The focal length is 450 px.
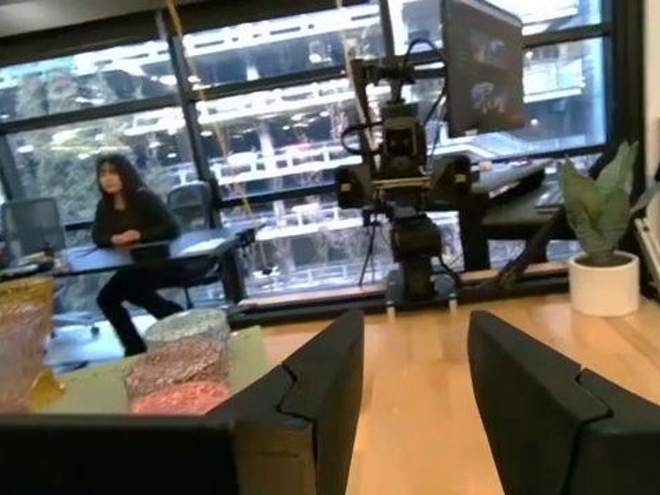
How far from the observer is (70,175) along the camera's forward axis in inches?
149.64

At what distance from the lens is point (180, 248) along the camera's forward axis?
7.722ft

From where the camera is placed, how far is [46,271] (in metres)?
2.302

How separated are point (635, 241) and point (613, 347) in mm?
263

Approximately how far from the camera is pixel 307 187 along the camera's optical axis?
11.424ft

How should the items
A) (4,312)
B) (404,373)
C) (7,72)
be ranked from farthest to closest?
1. (7,72)
2. (404,373)
3. (4,312)

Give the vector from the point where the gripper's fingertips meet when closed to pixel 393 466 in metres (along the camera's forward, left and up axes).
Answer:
(0.311, -0.041, -0.190)

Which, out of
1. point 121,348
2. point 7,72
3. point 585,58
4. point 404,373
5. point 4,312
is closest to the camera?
point 4,312

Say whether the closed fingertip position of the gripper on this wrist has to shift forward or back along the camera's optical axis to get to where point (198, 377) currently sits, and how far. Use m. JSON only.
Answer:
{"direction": "forward", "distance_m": 0.174}

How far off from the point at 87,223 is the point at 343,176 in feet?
12.364

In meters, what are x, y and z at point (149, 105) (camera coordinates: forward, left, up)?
(3.594, 1.388, 1.101)

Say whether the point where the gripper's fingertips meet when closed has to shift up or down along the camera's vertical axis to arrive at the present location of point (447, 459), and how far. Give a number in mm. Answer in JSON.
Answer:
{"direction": "down", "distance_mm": 184}

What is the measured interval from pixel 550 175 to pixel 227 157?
259.0 cm

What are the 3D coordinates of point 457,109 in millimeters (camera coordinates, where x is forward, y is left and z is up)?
(1168, -342, 371)

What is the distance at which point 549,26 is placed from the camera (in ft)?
9.974

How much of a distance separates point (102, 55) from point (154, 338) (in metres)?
3.904

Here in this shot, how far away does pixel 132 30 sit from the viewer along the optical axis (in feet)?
11.380

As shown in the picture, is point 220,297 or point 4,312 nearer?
point 4,312

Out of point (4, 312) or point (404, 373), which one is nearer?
point (4, 312)

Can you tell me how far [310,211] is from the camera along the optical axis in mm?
3507

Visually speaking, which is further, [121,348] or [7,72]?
[7,72]

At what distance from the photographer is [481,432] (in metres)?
0.441

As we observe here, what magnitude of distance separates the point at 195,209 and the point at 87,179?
0.971 metres

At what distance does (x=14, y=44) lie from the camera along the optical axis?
3.626m

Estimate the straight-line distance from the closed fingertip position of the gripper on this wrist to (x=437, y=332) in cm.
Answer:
61.3

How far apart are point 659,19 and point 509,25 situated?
217.4 cm

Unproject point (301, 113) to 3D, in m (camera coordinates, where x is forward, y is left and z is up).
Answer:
(3.397, 0.204, 1.009)
